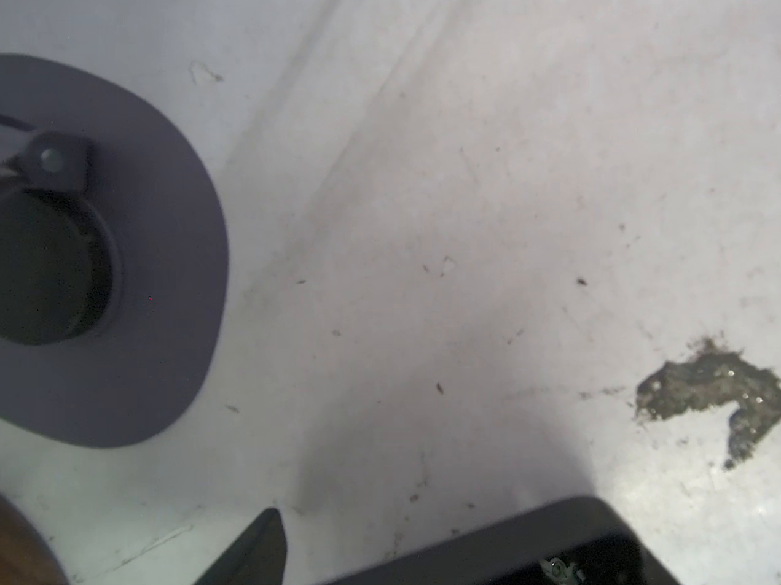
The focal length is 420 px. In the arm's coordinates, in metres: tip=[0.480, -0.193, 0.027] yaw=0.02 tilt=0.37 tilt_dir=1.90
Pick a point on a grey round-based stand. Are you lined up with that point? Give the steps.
Grey round-based stand: pixel (97, 390)
Where the gripper would land: (440, 523)
Offset right in the picture ≈ -0.083 m
Offset up in the picture ≈ 0.030 m
Picture right, in the arm's axes = (cos(yaw), sin(yaw)) = (cos(0.02), sin(0.02)) = (1.000, 0.020)
Picture up, in the arm's axes = (-sin(yaw), cos(yaw)) = (-0.020, 1.000)
Move = offset right × picture right + offset up × picture up = -0.083 × (1.000, 0.020) + 0.030 × (-0.020, 1.000) = (-0.084, 0.028) m
Goal = tip + move = (0.480, -0.193) + (-0.084, 0.028) = (0.396, -0.165) m
Length of the move = √((-0.084)² + 0.028²) = 0.089 m
Lined up (within 0.02 m)? 0.089 ≥ 0.02, so no
